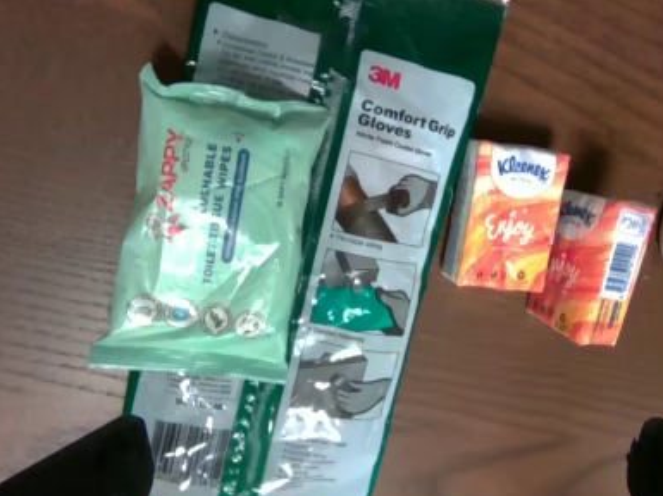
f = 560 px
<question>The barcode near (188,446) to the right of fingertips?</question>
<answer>No.</answer>
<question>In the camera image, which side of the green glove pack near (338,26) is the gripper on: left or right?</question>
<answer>Right.</answer>
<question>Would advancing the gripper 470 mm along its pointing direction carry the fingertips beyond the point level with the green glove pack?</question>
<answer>Yes.</answer>
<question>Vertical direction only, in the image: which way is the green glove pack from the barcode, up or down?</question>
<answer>Up.</answer>
